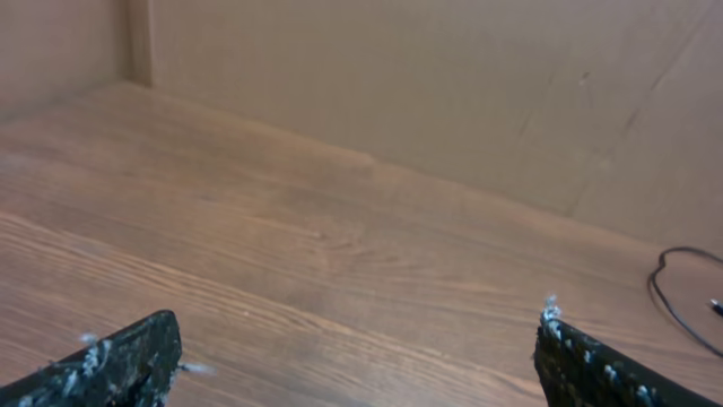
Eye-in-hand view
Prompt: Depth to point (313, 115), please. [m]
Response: 0.666

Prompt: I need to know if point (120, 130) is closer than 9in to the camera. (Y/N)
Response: N

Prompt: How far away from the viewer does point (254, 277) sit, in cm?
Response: 38.8

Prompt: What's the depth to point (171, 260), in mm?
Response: 381

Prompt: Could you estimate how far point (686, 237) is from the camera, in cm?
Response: 65.2

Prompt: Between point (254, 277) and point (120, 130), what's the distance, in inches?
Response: 14.2

